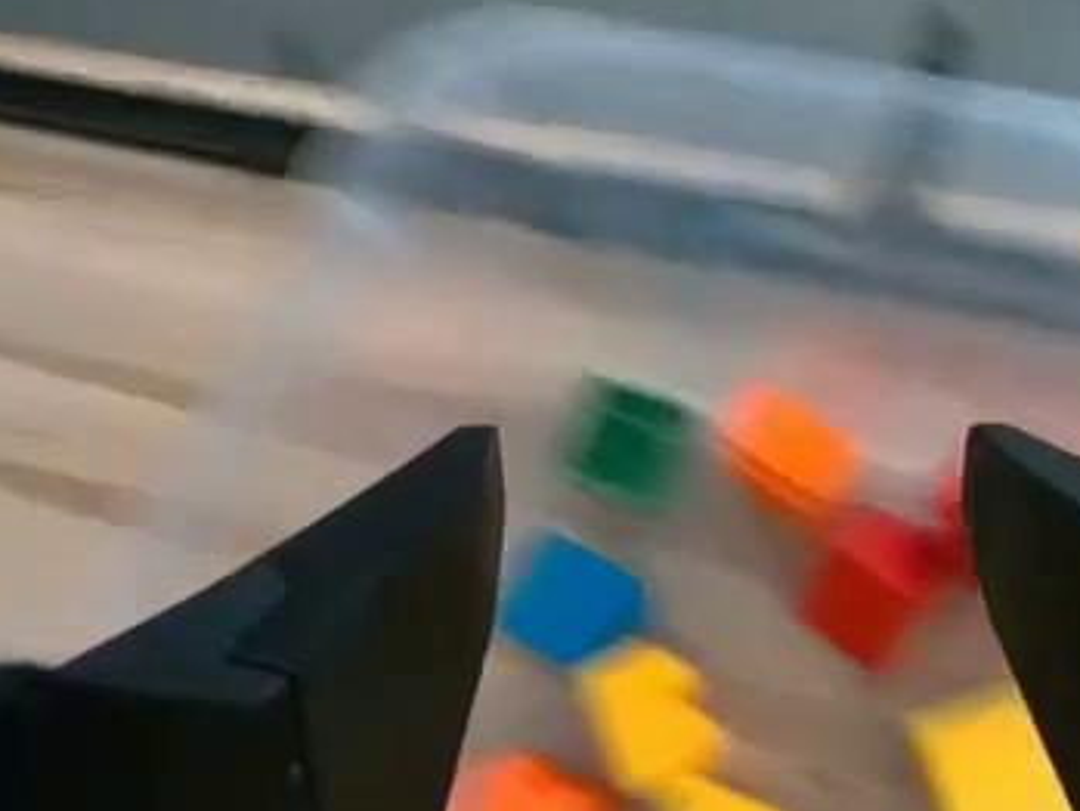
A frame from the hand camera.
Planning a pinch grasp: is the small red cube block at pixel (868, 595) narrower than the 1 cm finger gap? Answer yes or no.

no

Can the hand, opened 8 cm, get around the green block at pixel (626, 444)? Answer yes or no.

yes

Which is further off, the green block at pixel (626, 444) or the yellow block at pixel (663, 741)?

the green block

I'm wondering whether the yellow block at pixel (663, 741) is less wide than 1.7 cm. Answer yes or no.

no

